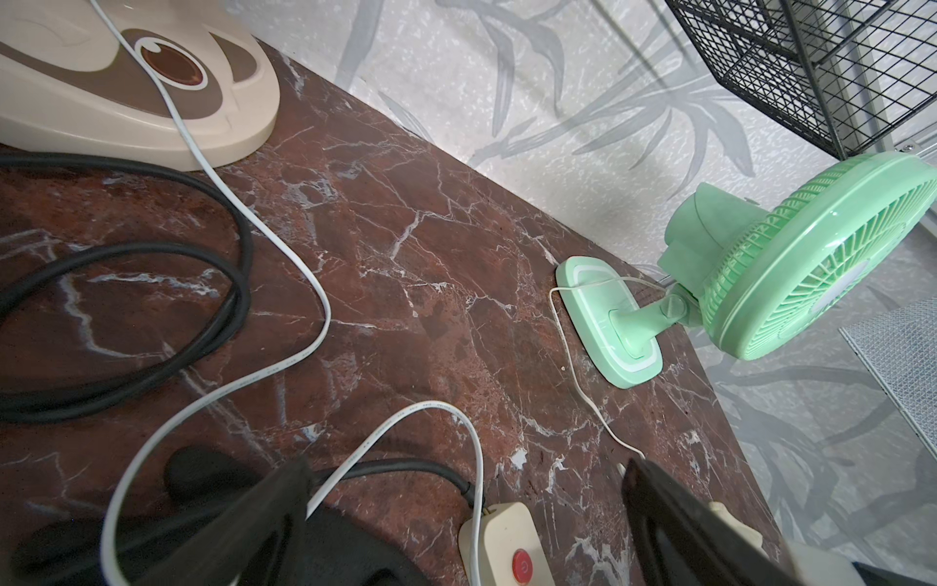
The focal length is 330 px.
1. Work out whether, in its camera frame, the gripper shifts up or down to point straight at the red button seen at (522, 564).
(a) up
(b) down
b
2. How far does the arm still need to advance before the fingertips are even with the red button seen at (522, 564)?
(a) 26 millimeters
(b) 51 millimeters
b
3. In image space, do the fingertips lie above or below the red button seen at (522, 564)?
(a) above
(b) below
a
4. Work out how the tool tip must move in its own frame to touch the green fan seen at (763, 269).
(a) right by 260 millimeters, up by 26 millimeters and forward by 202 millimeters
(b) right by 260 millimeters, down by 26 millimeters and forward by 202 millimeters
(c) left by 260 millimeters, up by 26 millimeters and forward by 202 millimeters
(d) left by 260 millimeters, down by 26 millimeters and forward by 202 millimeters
b
